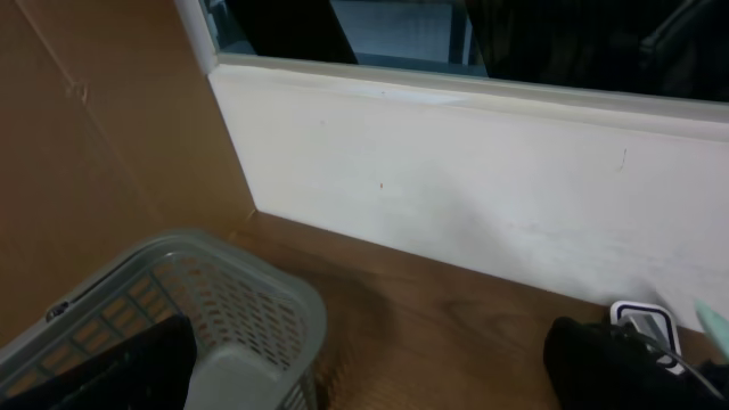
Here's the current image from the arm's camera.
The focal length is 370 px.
How far is the spot at (216, 52) from where the picture was taken? Roughly is fine.
Answer:
Somewhere near 696mm.
which one closer to camera, the spot at (476, 203) or the spot at (287, 349)?
Answer:
I'd say the spot at (287, 349).
Estimate the real-world distance between the spot at (684, 320) and the spot at (524, 305). Roughly is fine.
Answer:
Just about 257mm.
Quick one: depth of the spot at (684, 320)? Roughly is fine.
Answer:
630mm, roughly.
Can you estimate how far the spot at (216, 52) is from the spot at (509, 374)? Roughly is fine.
Answer:
773mm
The spot at (75, 252) and the spot at (524, 305): how much farther off is the second one? Roughly is fine.
Answer:
135mm.
What is the depth value of the spot at (509, 374)? Roughly is fine.
Answer:
Looks like 603mm.
